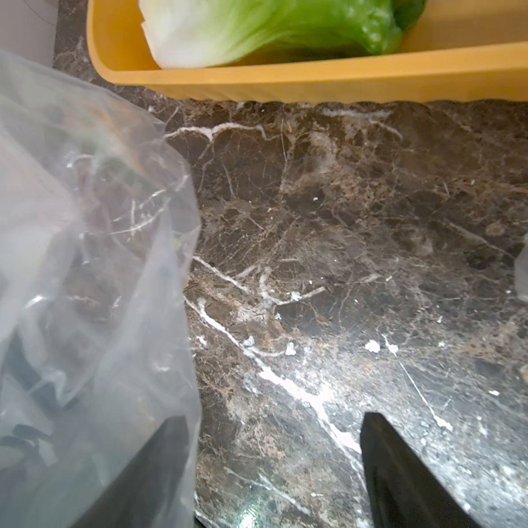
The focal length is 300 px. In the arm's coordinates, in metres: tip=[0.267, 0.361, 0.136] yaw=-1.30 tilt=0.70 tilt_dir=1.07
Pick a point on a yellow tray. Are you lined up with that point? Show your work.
Yellow tray: at (517, 50)
Where the gripper would land, going straight down: (369, 343)
Gap right in the image ≈ 0.068 m
Gap up in the image ≈ 0.120 m
Image right, in the arm's axes = (cos(yaw), sin(yaw)) = (cos(-1.30), sin(-1.30)) = (0.267, -0.964)
Image up, in the arm's axes = (-sin(yaw), cos(yaw)) = (0.964, 0.267)
Move = gap right × image right + gap up × image up = 0.068 × (0.267, -0.964) + 0.120 × (0.964, 0.267) = (0.134, -0.034) m
Goal = tip + move = (0.267, 0.361) + (0.134, -0.034) = (0.401, 0.327) m
Distance to move = √(0.134² + (-0.034)²) = 0.138 m
Lined up (within 0.02 m)? 0.138 ≥ 0.02, so no
